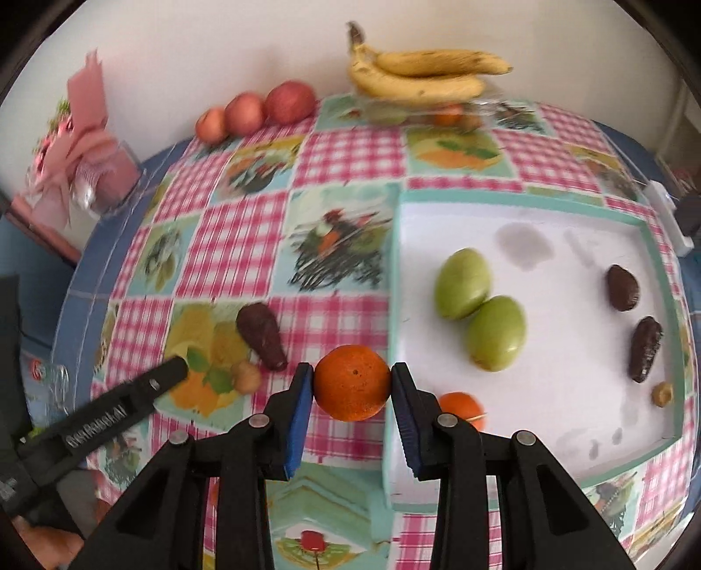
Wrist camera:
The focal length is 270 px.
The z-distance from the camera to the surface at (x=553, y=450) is thirteen centimetres.
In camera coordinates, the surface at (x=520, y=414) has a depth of fifteen centimetres.
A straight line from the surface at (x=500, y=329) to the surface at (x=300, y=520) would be nineteen centimetres long.
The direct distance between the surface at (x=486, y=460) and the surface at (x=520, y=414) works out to twelve centimetres.
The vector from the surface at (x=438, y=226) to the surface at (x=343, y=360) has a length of sixteen centimetres.
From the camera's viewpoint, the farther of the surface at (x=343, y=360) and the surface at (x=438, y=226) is the surface at (x=438, y=226).
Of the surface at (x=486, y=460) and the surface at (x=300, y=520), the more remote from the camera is the surface at (x=300, y=520).
